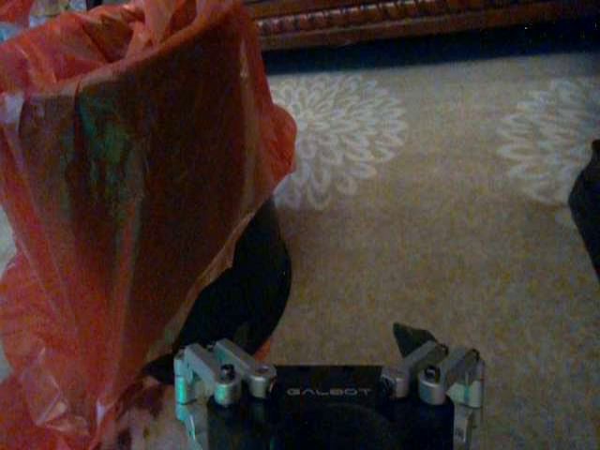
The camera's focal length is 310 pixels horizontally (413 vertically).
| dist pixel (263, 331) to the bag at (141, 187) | 8 inches. |
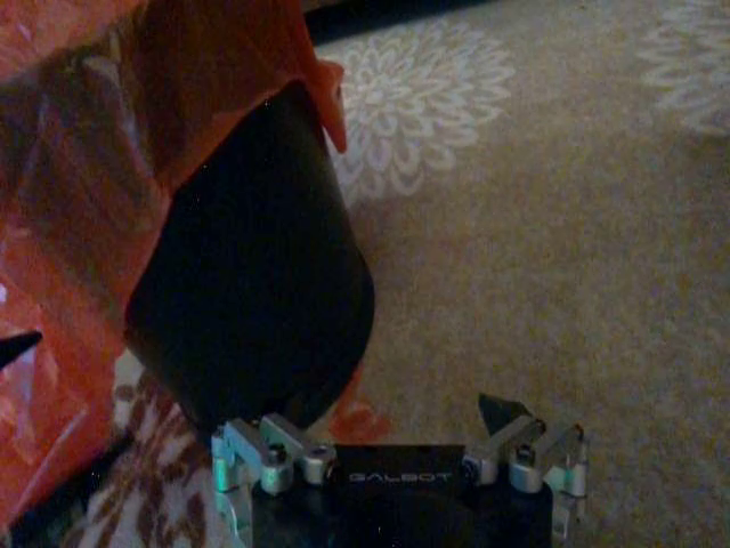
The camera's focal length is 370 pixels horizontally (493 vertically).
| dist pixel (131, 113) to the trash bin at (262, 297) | 5 inches. |
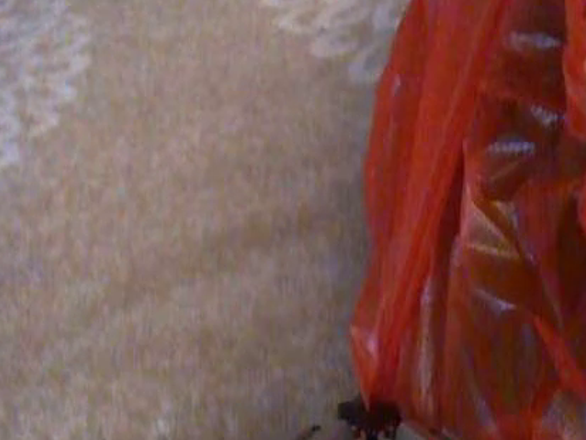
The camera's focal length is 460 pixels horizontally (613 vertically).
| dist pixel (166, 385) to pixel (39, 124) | 9 inches. |
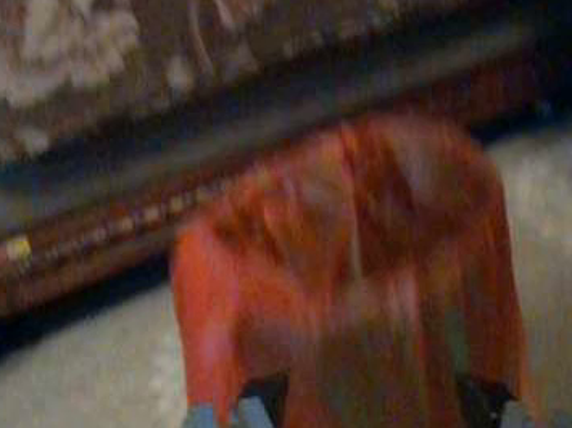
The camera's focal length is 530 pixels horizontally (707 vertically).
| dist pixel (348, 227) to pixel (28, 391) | 24 inches. |
